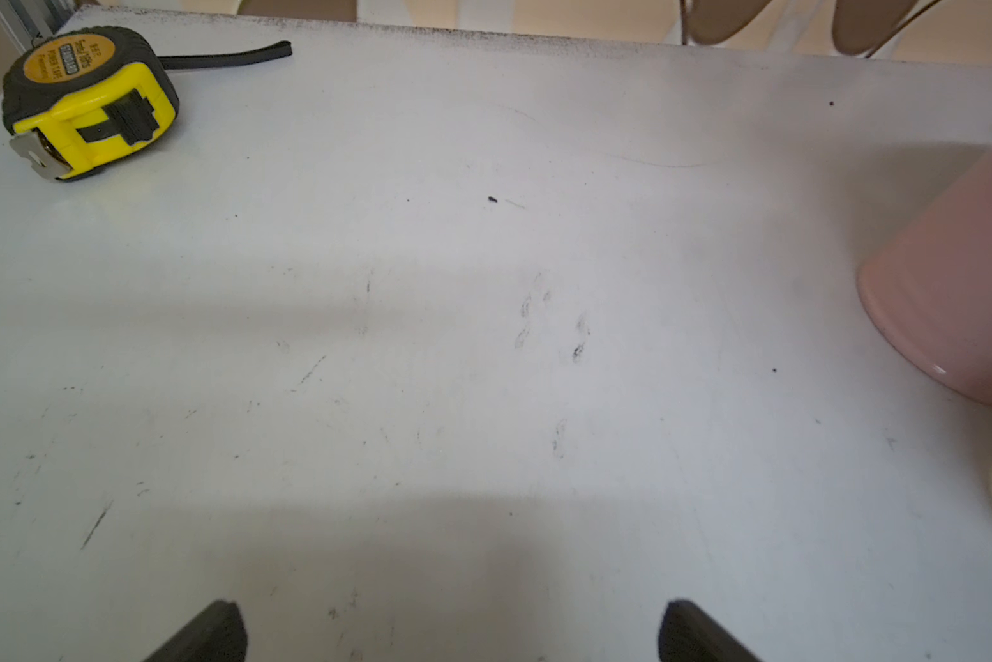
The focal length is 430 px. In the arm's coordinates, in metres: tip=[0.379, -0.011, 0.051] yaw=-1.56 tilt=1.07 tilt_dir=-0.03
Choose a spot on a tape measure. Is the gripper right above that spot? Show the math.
Tape measure: at (88, 92)
Spot straight below the gripper: (444, 641)
Offset right in the picture: about -0.167 m
Offset up in the picture: about 0.200 m
Picture right, in the arm's axes = (cos(yaw), sin(yaw)) = (cos(-1.56), sin(-1.56)) = (0.011, -1.000)
Picture up, in the arm's axes = (-sin(yaw), cos(yaw)) = (1.000, 0.011)
Move = offset right * picture right + offset up * picture up = -0.167 * (0.011, -1.000) + 0.200 * (1.000, 0.011) = (0.198, 0.169) m
Goal = tip + move = (0.379, -0.011) + (0.198, 0.169) = (0.577, 0.158) m
Length of the move = sqrt(0.198^2 + 0.169^2) = 0.260 m
Lined up (within 0.02 m)? 0.260 >= 0.02, so no
